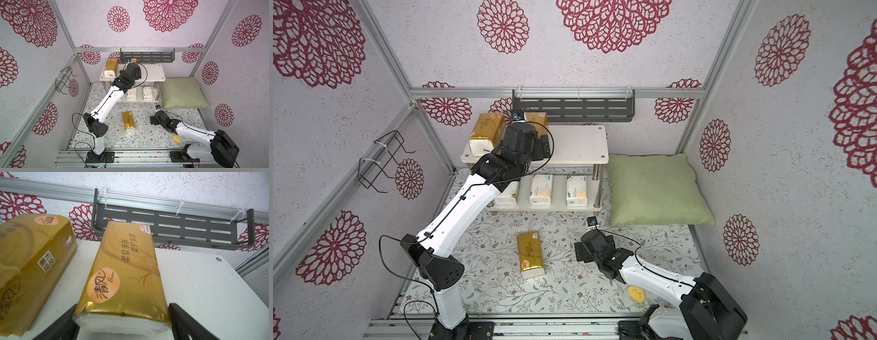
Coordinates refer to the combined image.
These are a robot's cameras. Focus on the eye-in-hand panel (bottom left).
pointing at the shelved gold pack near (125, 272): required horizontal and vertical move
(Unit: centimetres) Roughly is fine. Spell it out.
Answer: zero centimetres to the left, four centimetres up
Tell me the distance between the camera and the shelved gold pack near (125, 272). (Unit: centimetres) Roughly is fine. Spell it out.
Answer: nine centimetres
